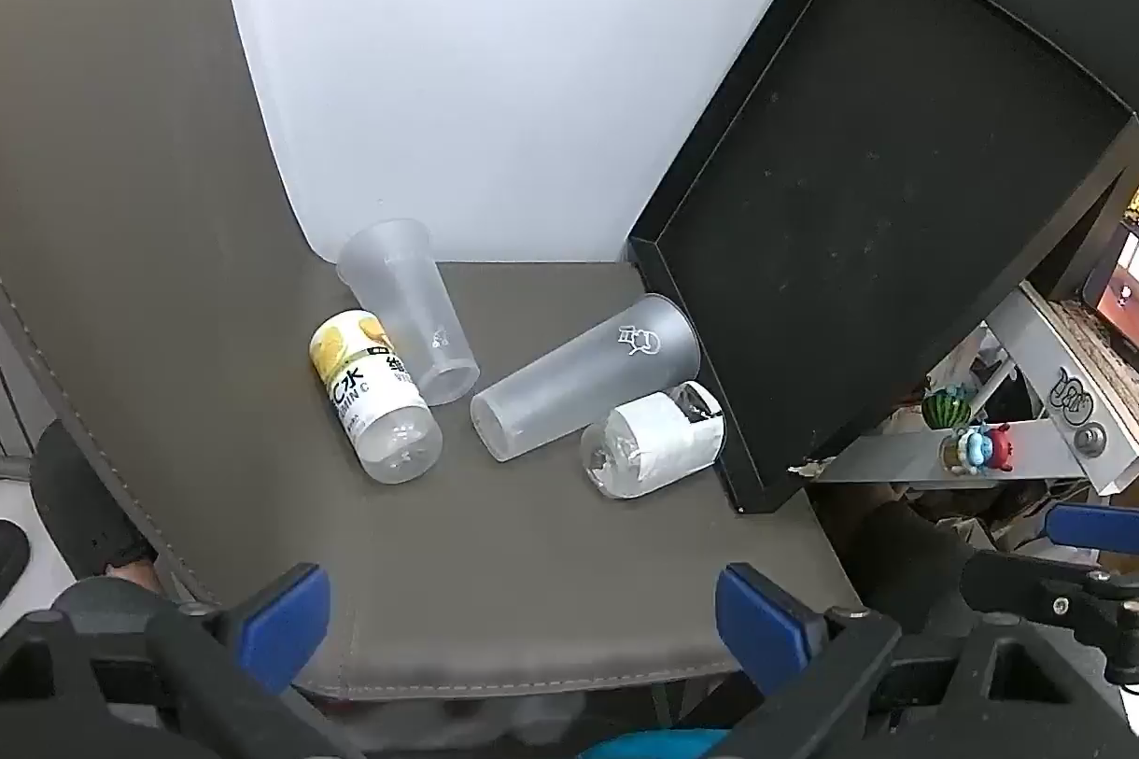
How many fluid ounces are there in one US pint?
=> 16 US fluid ounces
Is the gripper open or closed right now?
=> It's open.
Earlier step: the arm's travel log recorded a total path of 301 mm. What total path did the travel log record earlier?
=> 301 mm
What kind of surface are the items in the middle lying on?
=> They are lying on a smooth, grey-brown, leather-like surface with stitched edges.
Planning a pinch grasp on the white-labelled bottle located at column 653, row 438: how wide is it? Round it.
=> 7 cm.
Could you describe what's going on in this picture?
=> Several clear and frosted plastic containers lie on a grey-brown padded surface, with a white panel behind them and a large black tray-like object leaning on the right. Dark gripper parts with blue pads reach in from the bottom, and a cluttered area with small colourful figures shows at the right edge.
